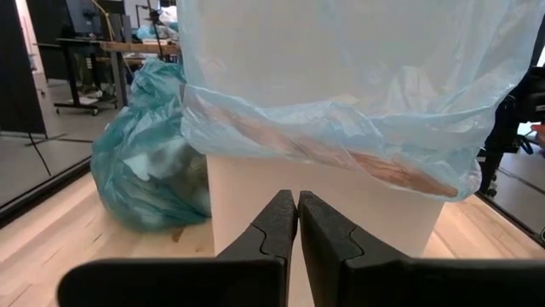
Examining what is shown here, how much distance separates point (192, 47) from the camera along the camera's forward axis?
0.164 meters

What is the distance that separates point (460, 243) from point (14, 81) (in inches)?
123.69

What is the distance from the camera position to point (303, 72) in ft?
0.525

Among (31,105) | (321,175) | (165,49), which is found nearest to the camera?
(321,175)

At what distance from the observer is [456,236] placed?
38.5 centimetres

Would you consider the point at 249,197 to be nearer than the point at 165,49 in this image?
Yes

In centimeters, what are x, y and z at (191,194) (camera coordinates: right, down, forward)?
(-10.9, 4.9, 36.1)

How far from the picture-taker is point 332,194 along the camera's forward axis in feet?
0.566

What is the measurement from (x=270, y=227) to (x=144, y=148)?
0.283m

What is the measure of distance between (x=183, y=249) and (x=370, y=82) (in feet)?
0.948

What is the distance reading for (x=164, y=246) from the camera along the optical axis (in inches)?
13.33

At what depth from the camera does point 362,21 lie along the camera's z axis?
153mm

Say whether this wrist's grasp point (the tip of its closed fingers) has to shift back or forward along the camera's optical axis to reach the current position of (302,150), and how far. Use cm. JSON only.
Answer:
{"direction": "forward", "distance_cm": 3.9}

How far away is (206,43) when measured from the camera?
0.531 feet

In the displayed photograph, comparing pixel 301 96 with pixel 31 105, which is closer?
pixel 301 96

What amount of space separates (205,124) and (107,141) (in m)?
0.319

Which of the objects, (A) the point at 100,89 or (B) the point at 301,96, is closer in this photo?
(B) the point at 301,96

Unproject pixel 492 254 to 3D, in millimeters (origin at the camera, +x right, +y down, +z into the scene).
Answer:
(284, 127, 355)

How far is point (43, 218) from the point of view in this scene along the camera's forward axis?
37.2 cm

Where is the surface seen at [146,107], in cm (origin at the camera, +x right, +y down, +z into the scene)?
(-17.8, -6.9, 38.0)

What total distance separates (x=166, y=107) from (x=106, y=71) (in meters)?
3.612

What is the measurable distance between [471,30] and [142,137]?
1.025 feet

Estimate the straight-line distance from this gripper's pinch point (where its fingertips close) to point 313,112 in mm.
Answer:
58

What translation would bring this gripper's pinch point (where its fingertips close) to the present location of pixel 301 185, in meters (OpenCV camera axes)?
(0.007, -0.001, 0.063)

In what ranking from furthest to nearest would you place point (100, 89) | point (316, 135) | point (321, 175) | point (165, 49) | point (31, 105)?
point (100, 89) > point (31, 105) > point (165, 49) > point (321, 175) > point (316, 135)

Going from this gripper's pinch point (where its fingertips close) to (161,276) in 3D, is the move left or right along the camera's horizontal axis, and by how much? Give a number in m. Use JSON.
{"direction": "left", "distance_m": 0.024}

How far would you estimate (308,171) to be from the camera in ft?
0.551
